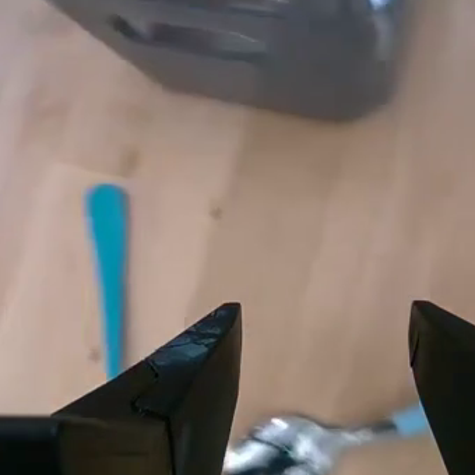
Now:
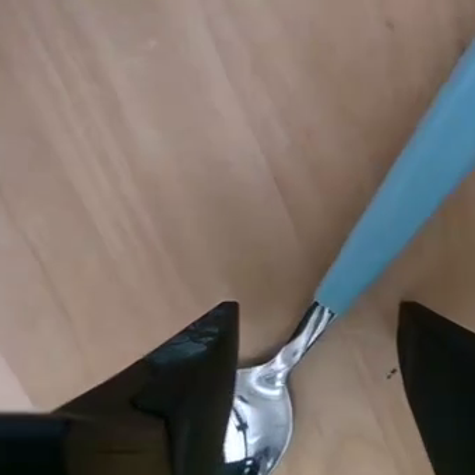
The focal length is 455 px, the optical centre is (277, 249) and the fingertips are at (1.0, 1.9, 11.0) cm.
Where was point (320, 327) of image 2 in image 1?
[382, 436]
